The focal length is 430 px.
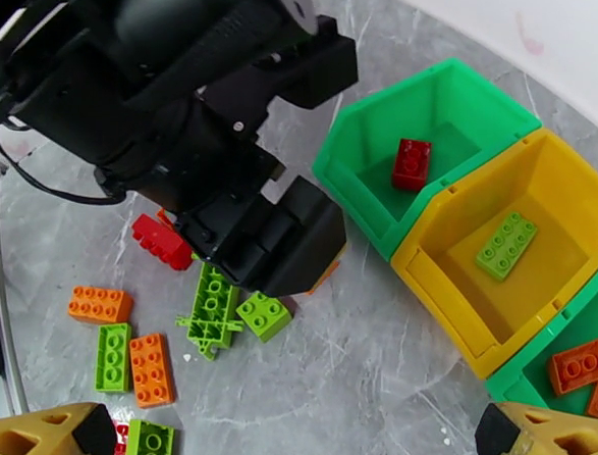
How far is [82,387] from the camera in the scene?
1.126 ft

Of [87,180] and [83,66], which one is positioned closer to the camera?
[83,66]

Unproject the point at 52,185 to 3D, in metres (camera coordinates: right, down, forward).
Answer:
(-0.334, -0.056, 0.507)

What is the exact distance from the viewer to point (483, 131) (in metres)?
0.397

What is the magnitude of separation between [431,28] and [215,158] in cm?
49.8

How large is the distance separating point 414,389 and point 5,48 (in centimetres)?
32.7

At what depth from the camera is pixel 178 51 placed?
120 mm

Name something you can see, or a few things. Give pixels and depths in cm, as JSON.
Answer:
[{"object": "yellow bin", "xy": [577, 184], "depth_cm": 30.6}, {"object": "lime brick", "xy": [504, 245], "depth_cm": 33.8}]

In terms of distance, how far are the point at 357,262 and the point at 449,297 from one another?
0.328ft

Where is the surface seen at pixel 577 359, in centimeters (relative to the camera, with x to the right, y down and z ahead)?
(21.6, 10.3, 26.4)

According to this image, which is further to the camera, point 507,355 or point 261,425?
point 261,425

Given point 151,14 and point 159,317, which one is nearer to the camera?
point 151,14

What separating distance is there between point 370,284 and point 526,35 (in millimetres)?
404

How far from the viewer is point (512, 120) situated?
1.135 feet

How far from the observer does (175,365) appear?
0.346 metres

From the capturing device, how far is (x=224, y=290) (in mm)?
358

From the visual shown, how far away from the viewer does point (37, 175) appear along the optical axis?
52.6cm

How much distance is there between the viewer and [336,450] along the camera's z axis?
0.942 ft
